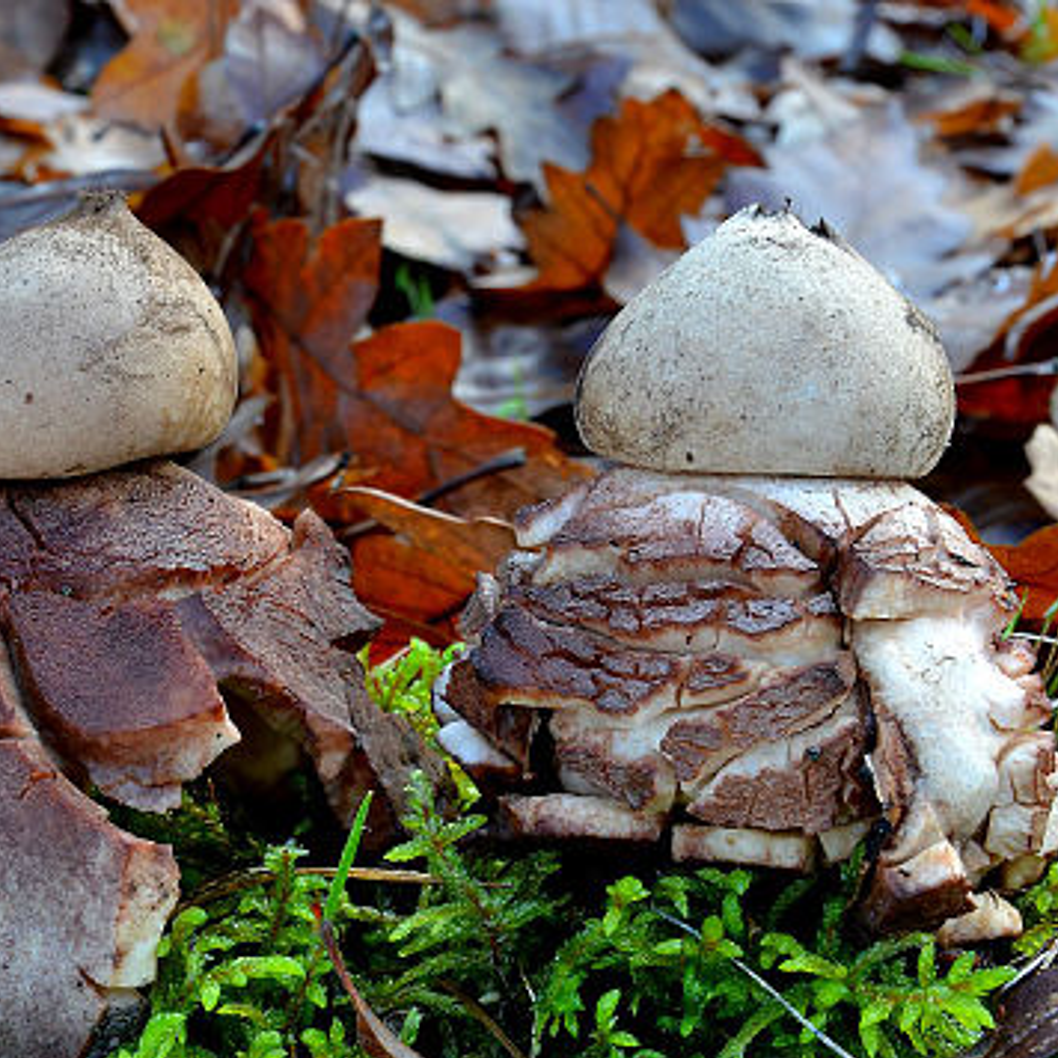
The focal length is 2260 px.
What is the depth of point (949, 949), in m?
0.23
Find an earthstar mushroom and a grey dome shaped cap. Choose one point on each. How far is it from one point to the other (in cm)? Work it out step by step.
Earthstar mushroom: at (49, 705), depth ~ 23.0 cm
Grey dome shaped cap: at (771, 364), depth ~ 22.9 cm
Gap across the image ~ 8.1 cm
Depth gap = 23.0 - 22.9 = 0.1 cm
Distance = sqrt(gap across the image**2 + depth gap**2) = sqrt(8.1**2 + 0.1**2) = 8.1 cm
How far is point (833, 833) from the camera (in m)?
0.22
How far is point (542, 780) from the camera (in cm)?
23.5
